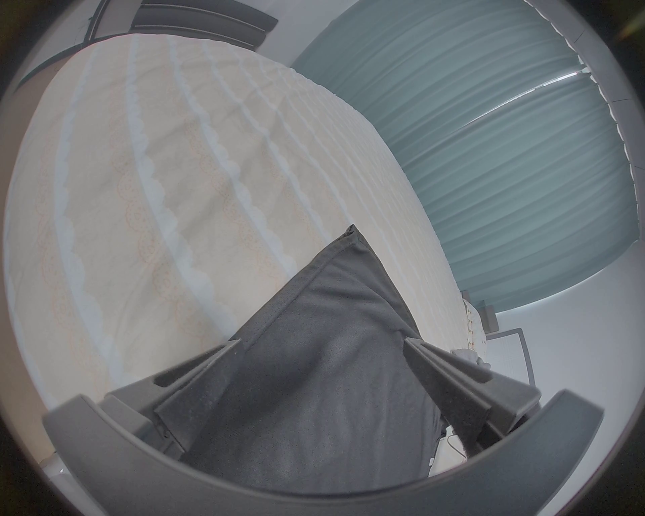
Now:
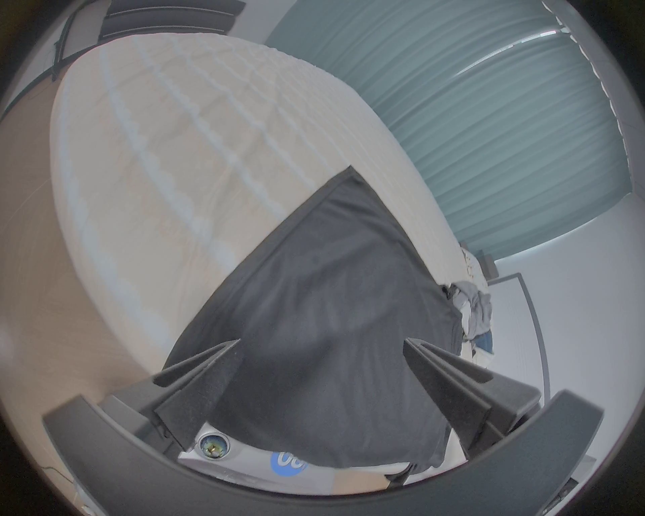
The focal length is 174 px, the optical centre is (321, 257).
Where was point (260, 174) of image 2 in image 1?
[208, 256]
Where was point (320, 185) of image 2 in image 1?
[303, 264]
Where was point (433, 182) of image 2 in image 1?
[443, 227]
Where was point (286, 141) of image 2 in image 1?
[265, 194]
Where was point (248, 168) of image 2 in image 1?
[189, 246]
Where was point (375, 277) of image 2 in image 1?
[357, 390]
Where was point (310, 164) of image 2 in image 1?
[295, 229]
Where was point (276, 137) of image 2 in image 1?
[252, 188]
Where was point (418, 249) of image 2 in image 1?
[420, 324]
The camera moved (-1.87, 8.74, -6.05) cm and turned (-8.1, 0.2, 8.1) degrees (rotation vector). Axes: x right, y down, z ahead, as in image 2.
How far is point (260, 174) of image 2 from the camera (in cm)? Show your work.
Match in image 1: (208, 256)
Lens distortion: too large to triangulate
Depth by eye: about 17.7 cm
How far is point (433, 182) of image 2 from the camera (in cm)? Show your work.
Match in image 1: (443, 227)
Lens distortion: too large to triangulate
Depth by eye: about 129.3 cm
